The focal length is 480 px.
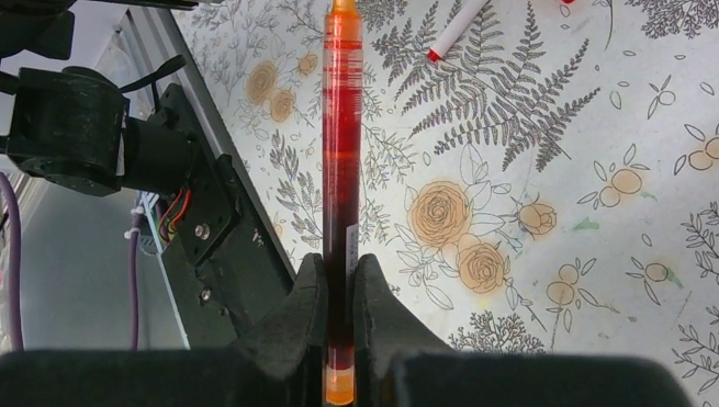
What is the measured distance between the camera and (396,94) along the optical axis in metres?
0.317

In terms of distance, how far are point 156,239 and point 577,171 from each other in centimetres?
39.1

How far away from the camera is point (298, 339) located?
0.080 meters

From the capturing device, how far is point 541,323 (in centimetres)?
23.7

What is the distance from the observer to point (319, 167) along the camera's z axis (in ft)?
1.144

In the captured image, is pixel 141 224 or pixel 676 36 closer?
pixel 676 36

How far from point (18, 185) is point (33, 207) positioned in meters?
0.111

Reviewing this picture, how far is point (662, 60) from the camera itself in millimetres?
224

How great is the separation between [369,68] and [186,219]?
0.219 meters

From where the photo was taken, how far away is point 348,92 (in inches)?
4.41

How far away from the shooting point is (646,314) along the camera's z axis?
0.211 meters

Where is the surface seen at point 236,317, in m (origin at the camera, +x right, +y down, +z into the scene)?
(-0.097, 0.090, 0.372)

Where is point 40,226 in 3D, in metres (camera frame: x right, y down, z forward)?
(-0.476, 0.034, 0.686)

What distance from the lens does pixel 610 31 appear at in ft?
0.788

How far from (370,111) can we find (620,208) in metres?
0.168

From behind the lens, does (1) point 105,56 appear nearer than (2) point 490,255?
No

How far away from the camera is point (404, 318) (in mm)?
92

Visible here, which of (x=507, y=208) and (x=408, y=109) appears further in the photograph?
(x=408, y=109)

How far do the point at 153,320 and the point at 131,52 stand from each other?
34.6 cm

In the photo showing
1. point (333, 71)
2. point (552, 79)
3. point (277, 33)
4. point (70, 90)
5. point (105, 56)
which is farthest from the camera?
point (105, 56)

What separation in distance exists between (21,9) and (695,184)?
289mm

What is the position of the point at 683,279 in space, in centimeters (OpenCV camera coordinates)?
(13.8, 3.2, 20.5)

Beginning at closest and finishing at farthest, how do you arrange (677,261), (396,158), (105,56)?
(677,261) < (396,158) < (105,56)
